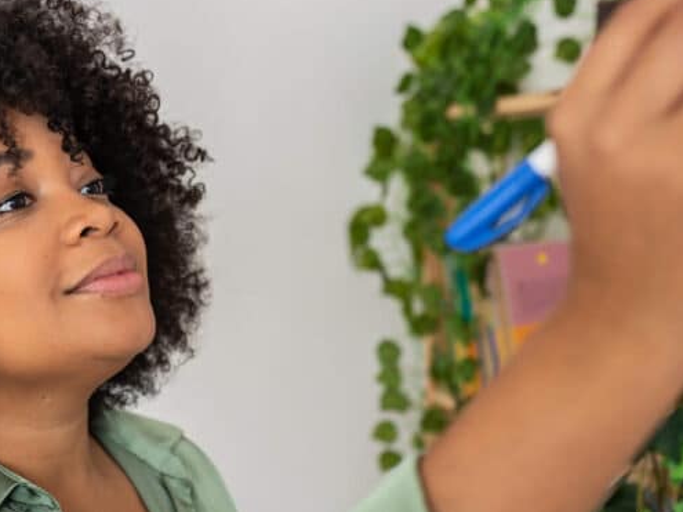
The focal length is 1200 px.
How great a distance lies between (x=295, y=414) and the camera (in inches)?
88.6

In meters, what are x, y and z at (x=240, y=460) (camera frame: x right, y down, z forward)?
(-0.19, 0.38, 2.22)

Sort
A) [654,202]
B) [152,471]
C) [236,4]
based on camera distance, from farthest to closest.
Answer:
[236,4] → [152,471] → [654,202]

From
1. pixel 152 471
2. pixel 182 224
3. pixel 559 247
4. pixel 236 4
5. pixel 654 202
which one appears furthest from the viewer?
pixel 236 4

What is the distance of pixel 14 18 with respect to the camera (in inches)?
31.3

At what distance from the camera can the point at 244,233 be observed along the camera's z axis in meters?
2.23

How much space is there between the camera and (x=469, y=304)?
204 centimetres

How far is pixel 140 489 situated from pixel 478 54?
4.03 feet

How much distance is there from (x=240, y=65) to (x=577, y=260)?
74.1 inches

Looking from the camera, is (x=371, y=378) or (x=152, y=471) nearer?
(x=152, y=471)

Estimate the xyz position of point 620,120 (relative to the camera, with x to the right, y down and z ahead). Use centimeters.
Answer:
(7, -4, 33)

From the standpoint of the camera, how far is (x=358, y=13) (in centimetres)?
227

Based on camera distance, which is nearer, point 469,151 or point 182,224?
point 182,224

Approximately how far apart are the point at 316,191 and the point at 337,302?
0.71 feet

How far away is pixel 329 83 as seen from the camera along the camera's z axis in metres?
2.25

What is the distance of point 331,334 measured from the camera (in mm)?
2284

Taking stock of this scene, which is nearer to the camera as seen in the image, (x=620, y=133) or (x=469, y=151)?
(x=620, y=133)

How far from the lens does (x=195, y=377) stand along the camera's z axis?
2.17 metres

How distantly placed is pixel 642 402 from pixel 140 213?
0.67 meters

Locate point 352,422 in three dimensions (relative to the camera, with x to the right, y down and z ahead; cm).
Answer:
(2, 32, 229)

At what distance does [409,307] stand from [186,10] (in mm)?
659

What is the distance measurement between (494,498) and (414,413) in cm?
198

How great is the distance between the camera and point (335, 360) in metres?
2.28
